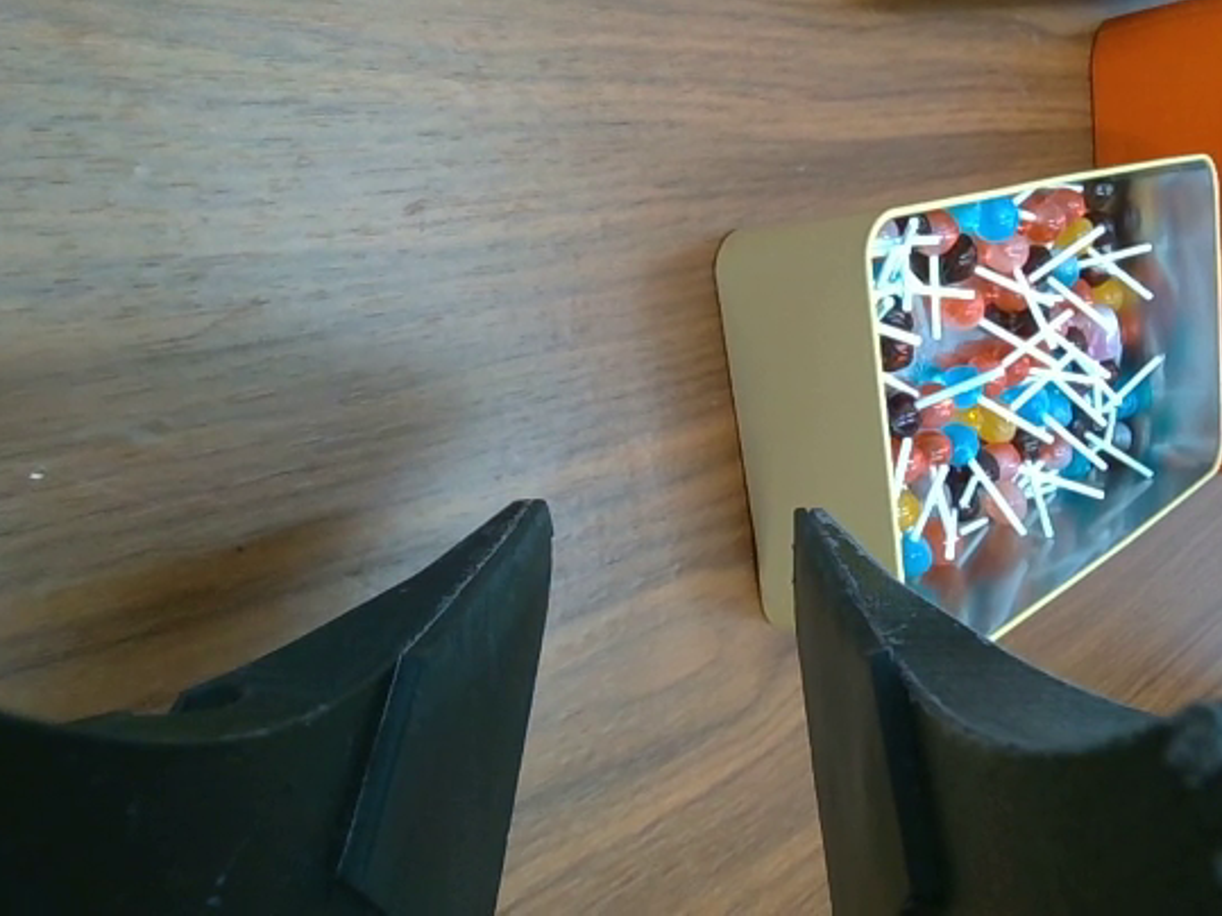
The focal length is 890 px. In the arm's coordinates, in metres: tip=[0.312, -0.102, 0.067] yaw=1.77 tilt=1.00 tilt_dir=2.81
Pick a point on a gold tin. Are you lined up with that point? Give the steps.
Gold tin: pixel (796, 418)
Where the gripper would land, going straight down: (514, 483)
Gap right in the image ~ 0.063 m
Gap up in the image ~ 0.014 m
Image right, in the arm's axes = (cos(yaw), sin(yaw)) = (cos(1.77), sin(1.77)) = (-0.198, 0.980)
Image up, in the arm's axes = (-sin(yaw), cos(yaw)) = (-0.980, -0.198)
Move = gap right * image right + gap up * image up = 0.063 * (-0.198, 0.980) + 0.014 * (-0.980, -0.198) = (-0.026, 0.059) m
New position = tip + move = (0.312, -0.102) + (-0.026, 0.059) = (0.286, -0.043) m
Distance to move = sqrt((-0.026)**2 + 0.059**2) = 0.064 m
Lined up (within 0.02 m)? 0.064 >= 0.02, so no
